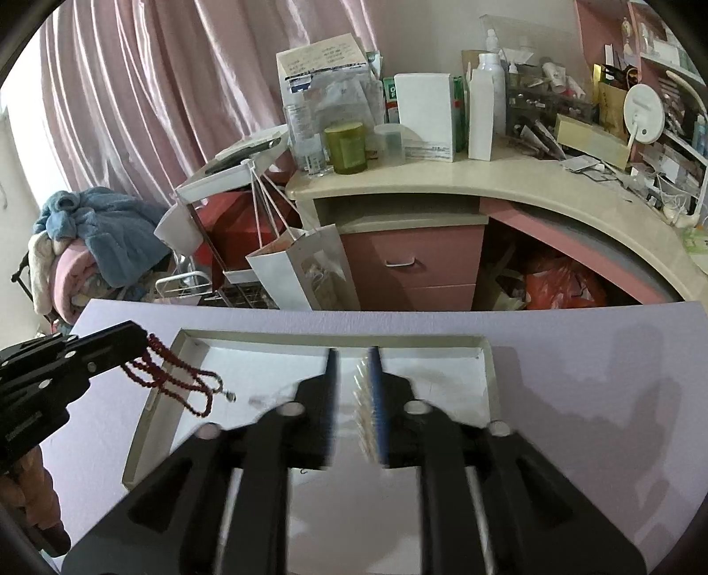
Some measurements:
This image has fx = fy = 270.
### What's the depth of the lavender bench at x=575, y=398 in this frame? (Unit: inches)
6.0 in

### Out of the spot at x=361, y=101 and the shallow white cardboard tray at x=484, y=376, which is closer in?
the shallow white cardboard tray at x=484, y=376

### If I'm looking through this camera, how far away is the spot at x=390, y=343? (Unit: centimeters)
21.0 cm

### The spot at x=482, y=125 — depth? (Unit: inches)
17.1 in

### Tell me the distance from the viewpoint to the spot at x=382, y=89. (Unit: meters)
0.454 m

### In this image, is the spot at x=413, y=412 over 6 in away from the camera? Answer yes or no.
no

